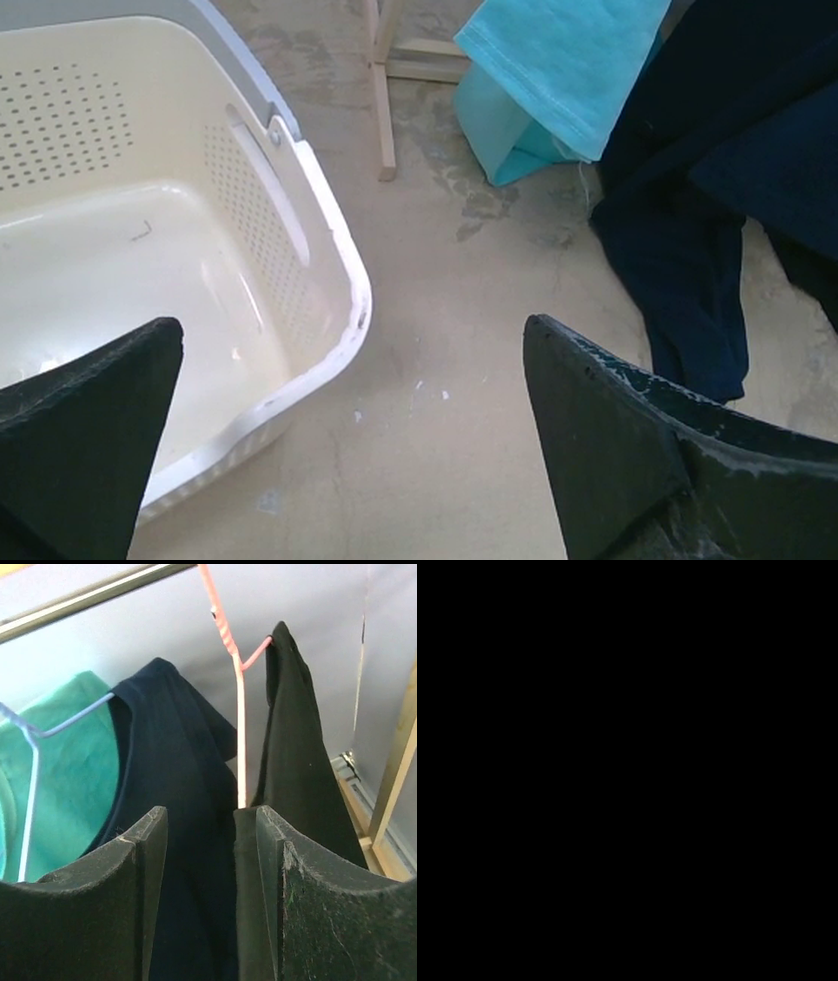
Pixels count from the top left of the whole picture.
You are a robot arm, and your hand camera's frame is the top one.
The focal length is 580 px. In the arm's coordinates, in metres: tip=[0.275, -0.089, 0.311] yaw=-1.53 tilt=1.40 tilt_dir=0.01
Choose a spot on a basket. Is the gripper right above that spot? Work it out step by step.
Basket: pixel (51, 137)
Where the gripper would land: (277, 496)
Gap right in the image ≈ -0.179 m
Gap up in the image ≈ 0.206 m
Image right, in the arm's axes = (cos(yaw), sin(yaw)) = (cos(-1.53), sin(-1.53)) = (0.041, -0.999)
Image up, in the arm's axes = (-sin(yaw), cos(yaw)) = (0.999, 0.041)
Move = gap right × image right + gap up × image up = -0.179 × (0.041, -0.999) + 0.206 × (0.999, 0.041) = (0.198, 0.187) m
New position = tip + move = (0.275, -0.089) + (0.198, 0.187) = (0.473, 0.098) m
Length of the move = √(0.198² + 0.187²) = 0.272 m
Lined up (within 0.02 m)? 0.272 ≥ 0.02, so no
